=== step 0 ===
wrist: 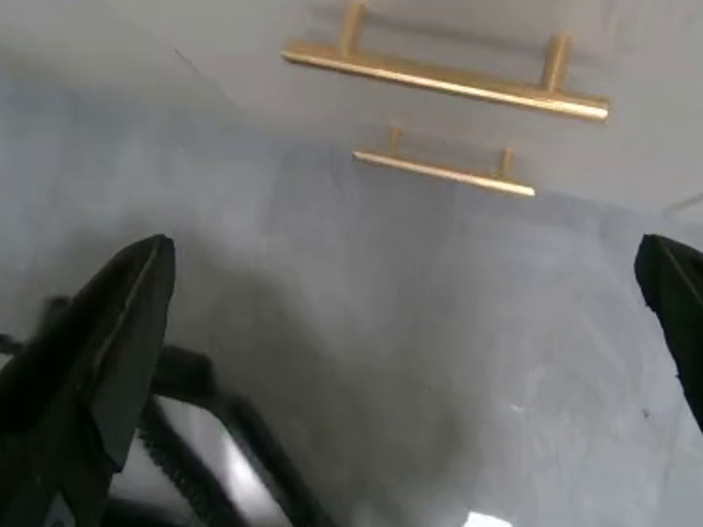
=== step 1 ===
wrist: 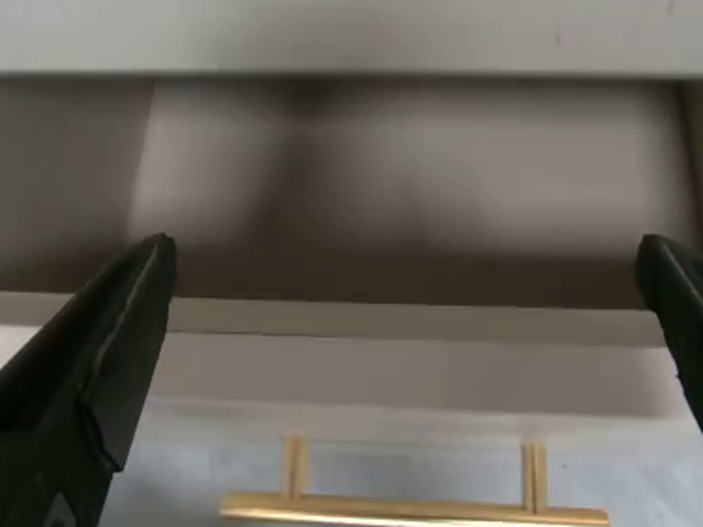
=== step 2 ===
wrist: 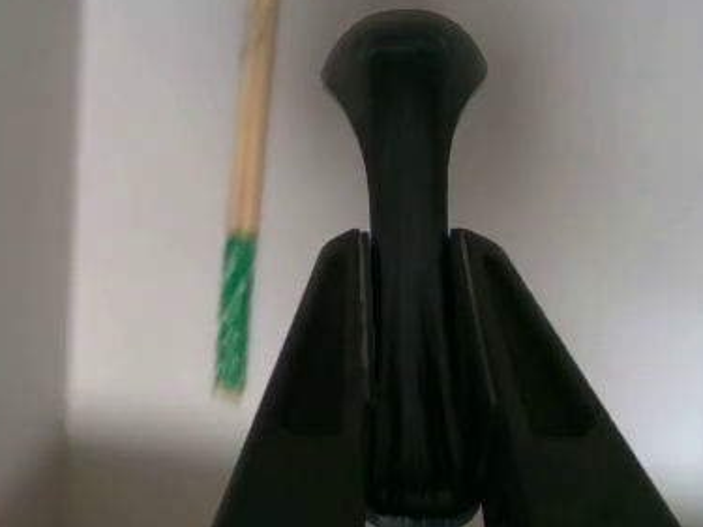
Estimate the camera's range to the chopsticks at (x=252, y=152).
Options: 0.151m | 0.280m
0.280m
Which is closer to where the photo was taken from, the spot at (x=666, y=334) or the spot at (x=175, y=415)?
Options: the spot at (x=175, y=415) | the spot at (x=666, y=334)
the spot at (x=666, y=334)
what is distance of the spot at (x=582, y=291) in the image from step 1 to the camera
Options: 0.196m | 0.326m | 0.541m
0.326m
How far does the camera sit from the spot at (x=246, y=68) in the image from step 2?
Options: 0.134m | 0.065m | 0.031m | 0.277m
0.277m
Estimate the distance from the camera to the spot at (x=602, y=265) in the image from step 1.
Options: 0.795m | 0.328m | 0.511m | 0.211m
0.328m
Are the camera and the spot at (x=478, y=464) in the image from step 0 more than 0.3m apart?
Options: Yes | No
Yes
